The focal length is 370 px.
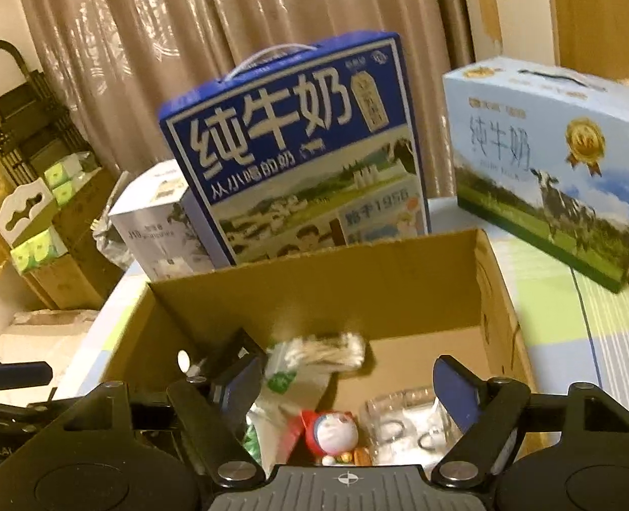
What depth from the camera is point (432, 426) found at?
27.6 centimetres

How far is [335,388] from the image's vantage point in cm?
36.2

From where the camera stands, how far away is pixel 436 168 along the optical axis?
1.31 meters

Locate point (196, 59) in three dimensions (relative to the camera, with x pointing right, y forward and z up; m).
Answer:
(-0.486, 1.322, 0.784)

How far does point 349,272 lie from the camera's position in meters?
0.33

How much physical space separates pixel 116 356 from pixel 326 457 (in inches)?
8.18

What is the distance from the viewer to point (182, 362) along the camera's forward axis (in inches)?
15.77

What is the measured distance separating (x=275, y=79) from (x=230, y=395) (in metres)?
0.27

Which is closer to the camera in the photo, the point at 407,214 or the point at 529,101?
the point at 529,101

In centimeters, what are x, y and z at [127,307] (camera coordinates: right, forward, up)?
(-32.1, 58.6, -8.4)

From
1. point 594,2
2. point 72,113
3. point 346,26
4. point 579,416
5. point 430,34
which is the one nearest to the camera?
point 579,416

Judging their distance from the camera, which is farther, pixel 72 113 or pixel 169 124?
pixel 72 113

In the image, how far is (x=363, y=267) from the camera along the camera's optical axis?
0.33 metres

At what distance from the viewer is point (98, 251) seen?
3.822ft

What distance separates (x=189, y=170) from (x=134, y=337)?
16.8cm

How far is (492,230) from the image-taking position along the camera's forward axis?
18.48 inches

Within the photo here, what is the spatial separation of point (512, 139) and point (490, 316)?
0.21m

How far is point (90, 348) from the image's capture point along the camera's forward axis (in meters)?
0.53

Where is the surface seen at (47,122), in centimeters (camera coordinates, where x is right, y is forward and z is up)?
(-137.9, 149.2, 68.5)

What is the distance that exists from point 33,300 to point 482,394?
5.782 feet

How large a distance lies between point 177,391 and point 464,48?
4.326ft

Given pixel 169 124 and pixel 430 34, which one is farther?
pixel 430 34

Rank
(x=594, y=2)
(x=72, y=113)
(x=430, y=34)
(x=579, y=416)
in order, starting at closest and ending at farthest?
(x=579, y=416), (x=594, y=2), (x=430, y=34), (x=72, y=113)
